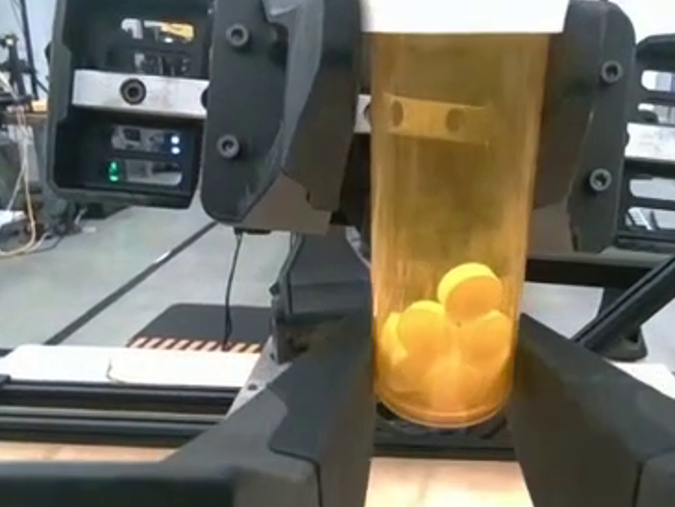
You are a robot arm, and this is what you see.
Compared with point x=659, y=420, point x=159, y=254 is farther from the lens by 148 inches.
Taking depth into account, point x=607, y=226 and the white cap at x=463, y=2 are 3 inches apart.
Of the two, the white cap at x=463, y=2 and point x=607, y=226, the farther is point x=607, y=226.
